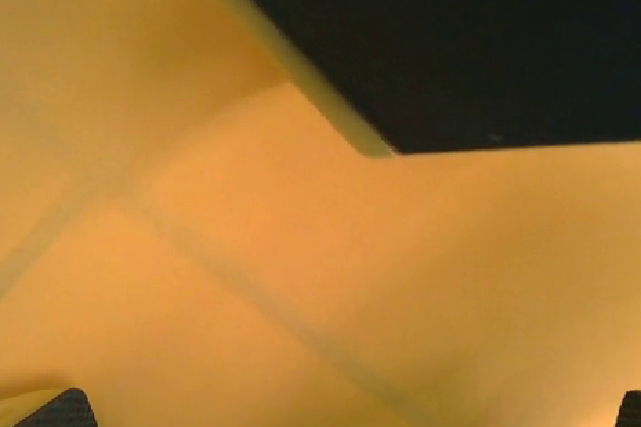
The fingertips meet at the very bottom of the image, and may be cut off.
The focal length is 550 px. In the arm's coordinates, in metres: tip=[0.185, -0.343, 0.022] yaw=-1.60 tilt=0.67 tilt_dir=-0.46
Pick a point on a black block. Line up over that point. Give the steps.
Black block: at (500, 6)
Going straight down, the gripper lands at: (329, 399)
Offset right in the image ≈ -0.009 m, ignoring height (the point only appears right of the landing spot because of the viewpoint)
Offset up in the image ≈ 0.041 m
Image right, in the arm's axes = (cos(yaw), sin(yaw)) = (cos(-1.60), sin(-1.60)) = (-0.029, -1.000)
Image up, in the arm's axes = (-sin(yaw), cos(yaw)) = (1.000, -0.029)
Move = offset right × image right + offset up × image up = -0.009 × (-0.029, -1.000) + 0.041 × (1.000, -0.029) = (0.041, 0.008) m
New position = tip + move = (0.185, -0.343) + (0.041, 0.008) = (0.226, -0.335) m
Distance to move = √(0.041² + 0.008²) = 0.042 m
Already lined up (within 0.02 m)? 0.042 ≥ 0.02, so no
